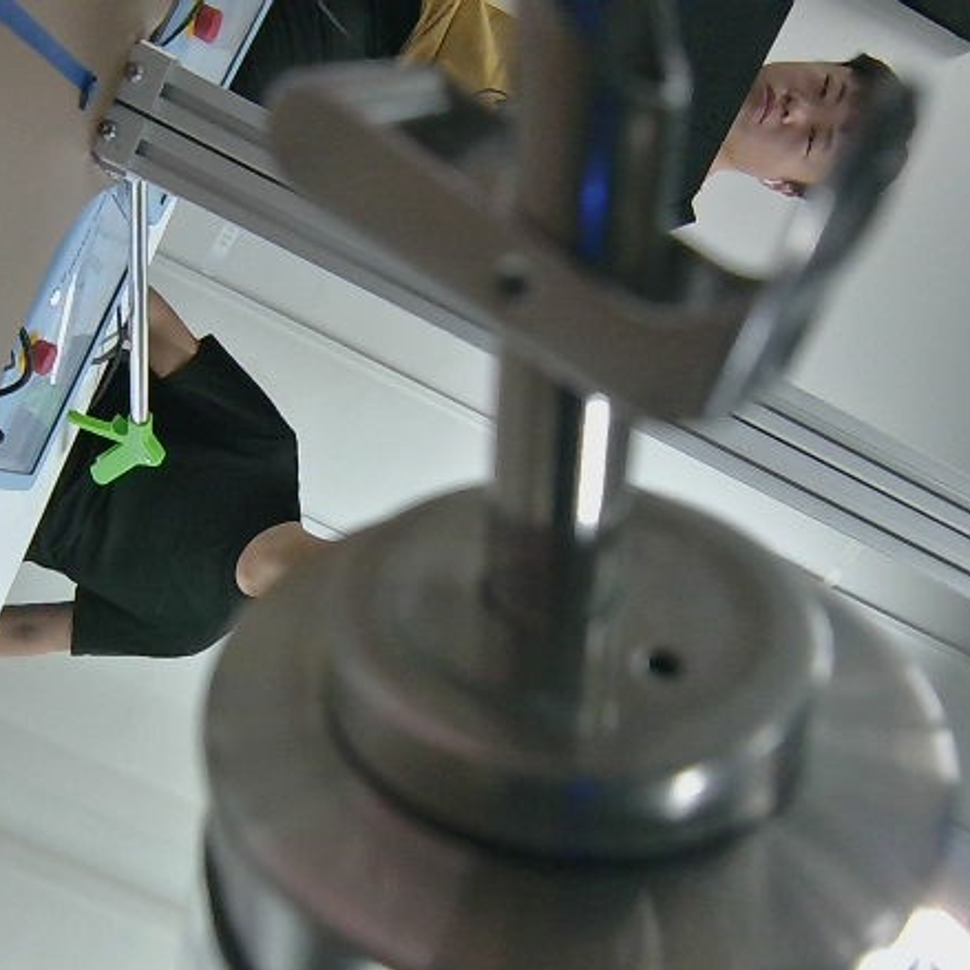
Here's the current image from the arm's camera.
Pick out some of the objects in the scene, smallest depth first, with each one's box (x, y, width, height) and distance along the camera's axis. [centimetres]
- red emergency stop button: [29, 338, 28, 38]; 84.3 cm
- green plastic clamp handle: [68, 411, 98, 75]; 118.3 cm

